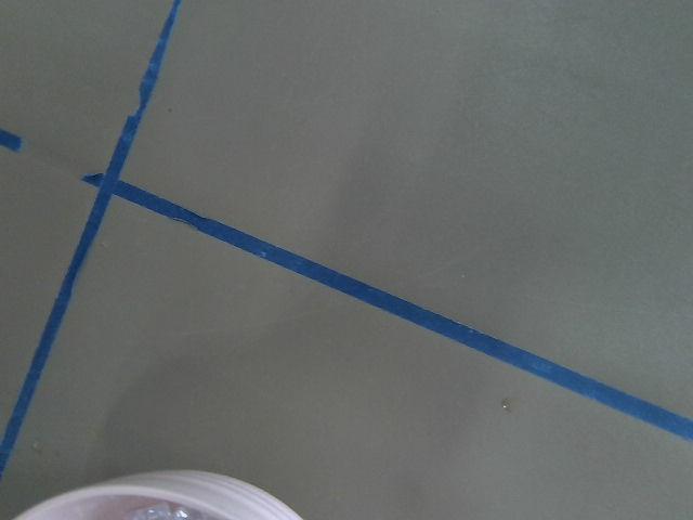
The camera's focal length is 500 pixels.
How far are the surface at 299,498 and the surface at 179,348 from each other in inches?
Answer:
Approx. 4.4 in
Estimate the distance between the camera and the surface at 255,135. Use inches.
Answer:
Approx. 11.9 in
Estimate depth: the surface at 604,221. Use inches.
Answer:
Approx. 10.5 in
